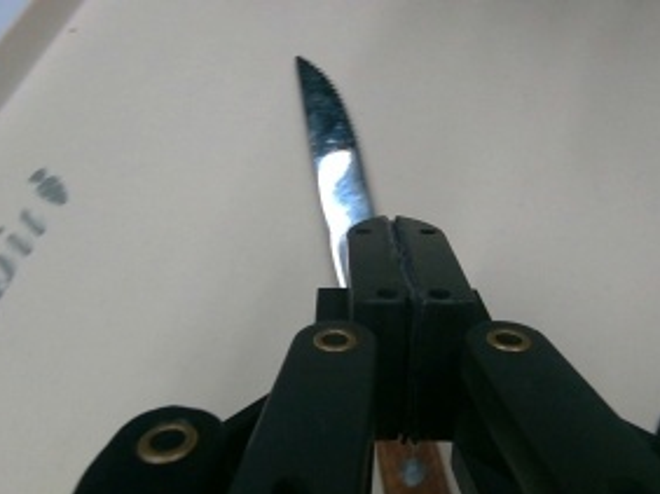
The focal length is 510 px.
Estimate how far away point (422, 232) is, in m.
0.105
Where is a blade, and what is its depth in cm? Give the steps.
Location: (347, 207)
Endpoints: (317, 172), (358, 164)
Size in the image = sqrt((358 - 317)**2 + (172 - 164)**2) = 42 px
Actual size ~ 1.3 cm
Distance = focal length * actual size / size in the image = 510 * 1.3 / 42 = 15.8 cm
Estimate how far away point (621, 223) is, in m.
0.143
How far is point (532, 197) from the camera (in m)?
0.149
